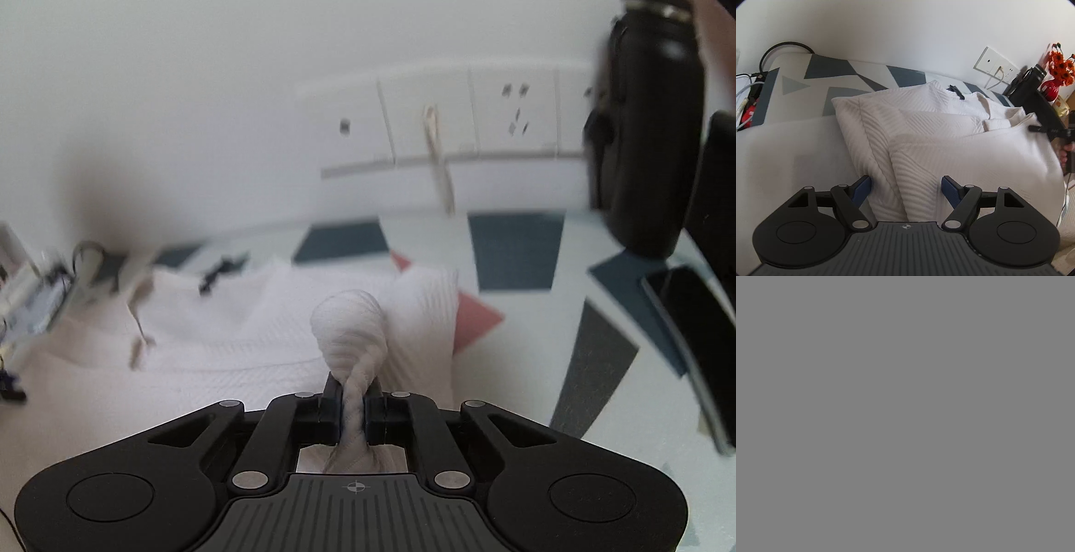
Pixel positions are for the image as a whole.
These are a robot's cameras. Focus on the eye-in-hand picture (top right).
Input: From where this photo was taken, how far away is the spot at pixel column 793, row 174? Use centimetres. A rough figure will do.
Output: 14 cm
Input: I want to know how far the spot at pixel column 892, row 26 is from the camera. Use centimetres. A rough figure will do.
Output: 27 cm
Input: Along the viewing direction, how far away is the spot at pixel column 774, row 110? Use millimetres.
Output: 174 mm
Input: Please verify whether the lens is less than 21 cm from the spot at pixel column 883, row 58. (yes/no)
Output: no
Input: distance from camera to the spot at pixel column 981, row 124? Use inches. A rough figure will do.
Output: 12 in
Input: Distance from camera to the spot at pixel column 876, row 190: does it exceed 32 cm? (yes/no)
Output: no
